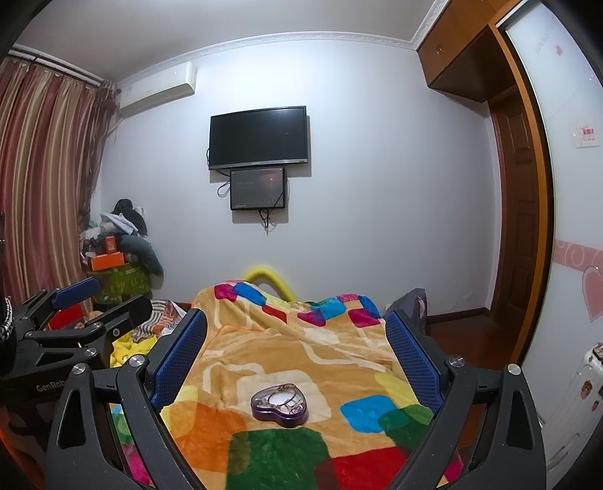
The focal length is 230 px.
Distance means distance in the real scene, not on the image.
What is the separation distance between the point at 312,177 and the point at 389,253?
79.3 cm

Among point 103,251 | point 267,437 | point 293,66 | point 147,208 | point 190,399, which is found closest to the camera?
point 267,437

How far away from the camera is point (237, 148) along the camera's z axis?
4.971 feet

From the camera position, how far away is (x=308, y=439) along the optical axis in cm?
27.7

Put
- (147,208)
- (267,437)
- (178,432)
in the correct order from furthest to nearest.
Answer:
(147,208), (267,437), (178,432)

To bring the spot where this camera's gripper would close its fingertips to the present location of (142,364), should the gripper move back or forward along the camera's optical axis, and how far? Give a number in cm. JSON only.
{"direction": "back", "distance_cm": 4.9}

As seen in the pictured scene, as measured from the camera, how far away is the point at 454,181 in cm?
150.3

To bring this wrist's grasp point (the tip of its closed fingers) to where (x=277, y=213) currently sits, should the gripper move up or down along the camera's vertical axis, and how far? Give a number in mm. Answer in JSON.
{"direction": "up", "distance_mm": 291}

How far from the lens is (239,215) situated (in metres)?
1.67

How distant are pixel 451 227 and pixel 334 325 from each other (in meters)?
1.40

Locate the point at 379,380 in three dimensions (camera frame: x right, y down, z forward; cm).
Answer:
(18.6, 28.4, 42.3)

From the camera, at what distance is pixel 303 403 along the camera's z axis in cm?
34.2

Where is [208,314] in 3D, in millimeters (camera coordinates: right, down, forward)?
(-315, 241, 805)

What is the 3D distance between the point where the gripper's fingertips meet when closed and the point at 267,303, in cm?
84.7

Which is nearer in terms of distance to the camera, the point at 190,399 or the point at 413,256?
the point at 190,399

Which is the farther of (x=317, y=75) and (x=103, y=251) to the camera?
(x=317, y=75)

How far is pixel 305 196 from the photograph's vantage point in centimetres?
161.4

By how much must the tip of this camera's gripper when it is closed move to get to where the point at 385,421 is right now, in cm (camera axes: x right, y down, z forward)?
(15.9, 26.5, 17.2)

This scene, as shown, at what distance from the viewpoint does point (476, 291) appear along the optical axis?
163.5 centimetres

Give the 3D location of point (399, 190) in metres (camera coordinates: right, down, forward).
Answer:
(0.781, -0.433, 1.556)

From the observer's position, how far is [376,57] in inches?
54.26

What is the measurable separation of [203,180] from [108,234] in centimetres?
86.6

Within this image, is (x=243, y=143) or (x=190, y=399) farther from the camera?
(x=243, y=143)

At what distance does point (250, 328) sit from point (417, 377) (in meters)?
0.72

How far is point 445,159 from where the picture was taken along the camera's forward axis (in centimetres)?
148.1

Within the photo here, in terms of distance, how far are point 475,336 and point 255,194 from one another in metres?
2.06

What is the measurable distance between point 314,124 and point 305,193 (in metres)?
0.53
